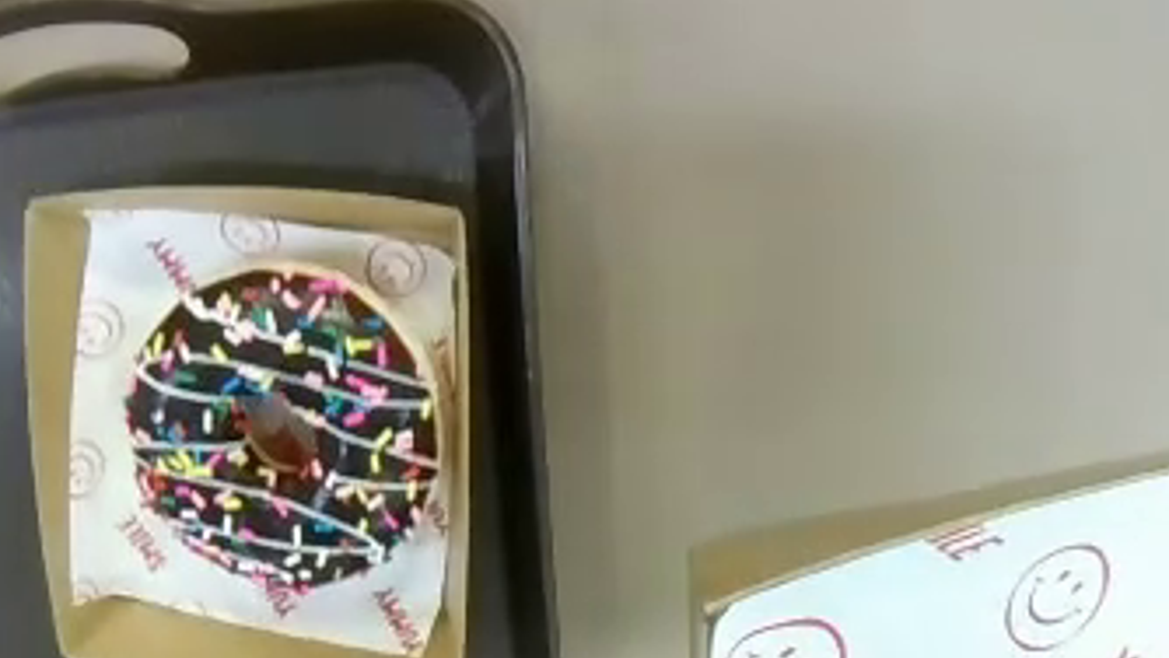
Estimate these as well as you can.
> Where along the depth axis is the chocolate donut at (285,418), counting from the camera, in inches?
13.3
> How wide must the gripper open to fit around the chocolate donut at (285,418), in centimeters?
9.2
